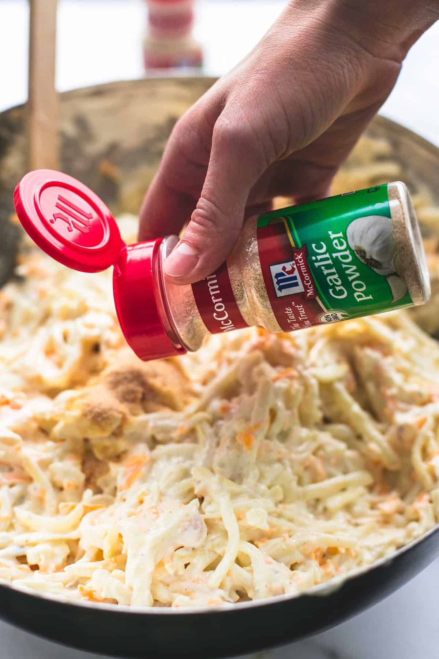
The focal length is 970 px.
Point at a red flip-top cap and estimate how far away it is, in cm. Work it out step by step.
Location: (95, 252)
Edge pixels: (29, 172), (181, 352)
Size in pixels = sqrt((181 - 29)^2 + (352 - 172)^2) = 236 px
Real size: about 8.4 cm
Depth = focal length * real size / size in pixels = 970 * 8.4 / 236 = 34.5 cm
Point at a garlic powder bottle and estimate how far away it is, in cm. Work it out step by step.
Location: (257, 269)
Edge pixels: (33, 239), (425, 269)
Size in pixels = sqrt((425 - 33)^2 + (269 - 239)^2) = 393 px
Real size: about 13.5 cm
Depth = focal length * real size / size in pixels = 970 * 13.5 / 393 = 33.3 cm
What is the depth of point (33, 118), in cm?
44.8
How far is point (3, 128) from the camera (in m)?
0.454
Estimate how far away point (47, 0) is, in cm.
43.6
